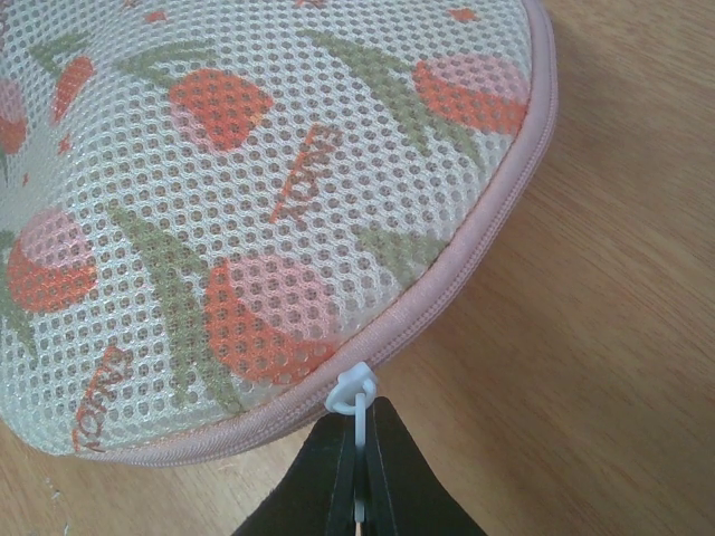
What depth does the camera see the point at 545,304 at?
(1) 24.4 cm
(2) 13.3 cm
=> 2
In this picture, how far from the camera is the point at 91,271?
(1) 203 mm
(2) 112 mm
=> 2
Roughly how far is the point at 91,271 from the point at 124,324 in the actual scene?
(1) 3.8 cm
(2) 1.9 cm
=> 2
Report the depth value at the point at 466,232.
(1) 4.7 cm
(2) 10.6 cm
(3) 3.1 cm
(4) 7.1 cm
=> 2
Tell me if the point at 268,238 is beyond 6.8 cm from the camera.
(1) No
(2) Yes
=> 2
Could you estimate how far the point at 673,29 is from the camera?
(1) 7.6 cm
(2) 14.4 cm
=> 2
